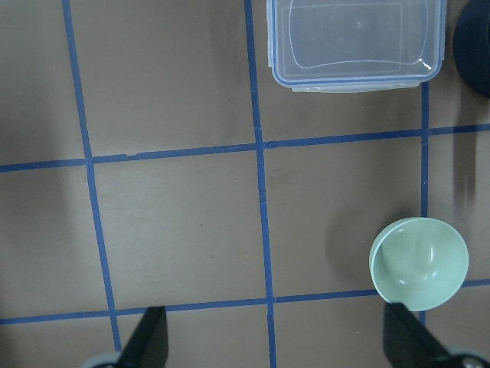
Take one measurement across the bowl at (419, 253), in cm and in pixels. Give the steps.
Physical size ≈ 12.9 cm
Edge pixels: (418, 218), (418, 310)
Size in pixels = 310 - 218 = 92 px
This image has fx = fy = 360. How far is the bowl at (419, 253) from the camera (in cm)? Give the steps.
Depth = focal length × physical size / size in pixels = 360 × 12.9 / 92 = 50.5 cm
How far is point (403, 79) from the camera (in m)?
0.420
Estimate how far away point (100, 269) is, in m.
0.542
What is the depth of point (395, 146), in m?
0.512
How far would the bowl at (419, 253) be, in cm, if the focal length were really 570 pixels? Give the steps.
Depth = focal length × physical size / size in pixels = 570 × 12.9 / 92 = 79.9 cm
